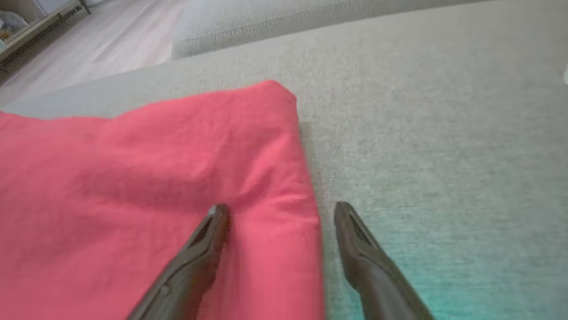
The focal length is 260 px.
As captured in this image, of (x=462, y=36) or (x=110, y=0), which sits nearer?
(x=462, y=36)

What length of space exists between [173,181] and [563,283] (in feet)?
0.478

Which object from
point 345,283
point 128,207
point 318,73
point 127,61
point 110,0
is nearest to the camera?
point 345,283

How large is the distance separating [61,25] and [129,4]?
0.706 meters

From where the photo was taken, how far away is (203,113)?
5.10 inches

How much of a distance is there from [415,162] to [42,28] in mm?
3298

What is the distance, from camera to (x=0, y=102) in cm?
143.6

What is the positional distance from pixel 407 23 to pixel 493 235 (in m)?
0.202

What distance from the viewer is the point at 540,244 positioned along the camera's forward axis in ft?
0.285

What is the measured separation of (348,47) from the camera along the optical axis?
0.213 metres

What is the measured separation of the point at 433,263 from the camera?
89 mm

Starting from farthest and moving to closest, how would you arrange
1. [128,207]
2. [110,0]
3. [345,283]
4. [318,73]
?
[110,0], [318,73], [128,207], [345,283]

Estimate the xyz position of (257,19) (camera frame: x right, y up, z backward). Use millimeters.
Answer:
(-41, 214, -426)

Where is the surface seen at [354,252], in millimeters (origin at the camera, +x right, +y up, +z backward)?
(22, -29, -81)

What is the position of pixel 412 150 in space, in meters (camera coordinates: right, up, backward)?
(0.059, 0.004, -0.124)

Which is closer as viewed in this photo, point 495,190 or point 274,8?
point 495,190

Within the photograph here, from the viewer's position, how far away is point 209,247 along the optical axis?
0.273ft

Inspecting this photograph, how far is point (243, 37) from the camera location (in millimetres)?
430

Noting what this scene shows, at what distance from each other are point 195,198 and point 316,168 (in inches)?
2.24

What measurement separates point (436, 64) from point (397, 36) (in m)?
0.056

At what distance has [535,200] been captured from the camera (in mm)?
98

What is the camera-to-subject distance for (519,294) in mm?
78

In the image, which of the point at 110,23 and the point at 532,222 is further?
the point at 110,23
